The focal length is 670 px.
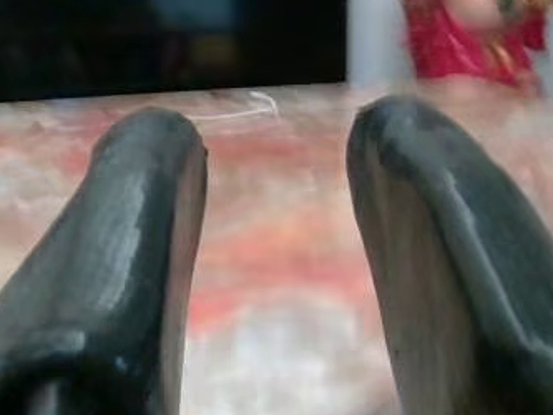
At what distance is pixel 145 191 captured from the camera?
0.237 feet

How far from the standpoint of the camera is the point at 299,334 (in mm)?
362

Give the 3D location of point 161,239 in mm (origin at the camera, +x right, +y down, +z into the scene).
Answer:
(-12, 3, 69)

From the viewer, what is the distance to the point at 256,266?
1.422 feet

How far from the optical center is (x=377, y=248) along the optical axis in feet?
0.304

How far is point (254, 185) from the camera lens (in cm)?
57.5

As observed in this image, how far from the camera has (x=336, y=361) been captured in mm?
339

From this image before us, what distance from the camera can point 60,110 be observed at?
89.3cm

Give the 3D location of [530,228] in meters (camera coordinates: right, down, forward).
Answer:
(0.026, 0.002, 0.068)

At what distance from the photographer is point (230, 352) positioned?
0.345 metres

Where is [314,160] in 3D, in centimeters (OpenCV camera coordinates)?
(3.6, -4.6, 65.4)

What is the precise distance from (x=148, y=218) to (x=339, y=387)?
0.873ft

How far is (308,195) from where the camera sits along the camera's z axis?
55.1cm
